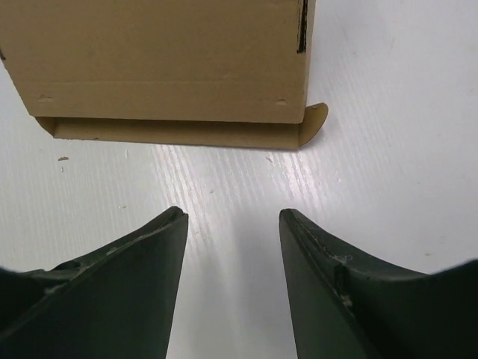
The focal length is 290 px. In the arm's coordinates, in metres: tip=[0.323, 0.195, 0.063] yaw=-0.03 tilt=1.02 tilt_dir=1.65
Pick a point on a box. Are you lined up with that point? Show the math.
Box: pixel (165, 71)
Spot straight below the gripper: (247, 215)
Error right in the image: about -0.045 m
Error up in the image: about 0.086 m
Image right, in the arm's axes = (cos(yaw), sin(yaw)) = (cos(-0.03), sin(-0.03)) = (1.000, -0.030)
Image up, in the arm's axes = (-sin(yaw), cos(yaw)) = (0.030, 1.000)
Move = error right * image right + error up * image up = -0.045 * (1.000, -0.030) + 0.086 * (0.030, 1.000) = (-0.042, 0.087) m
Goal = tip + move = (0.323, 0.195) + (-0.042, 0.087) = (0.281, 0.282) m
Length of the move = sqrt((-0.042)^2 + 0.087^2) = 0.097 m
Lined up (within 0.02 m)? 0.097 >= 0.02, so no
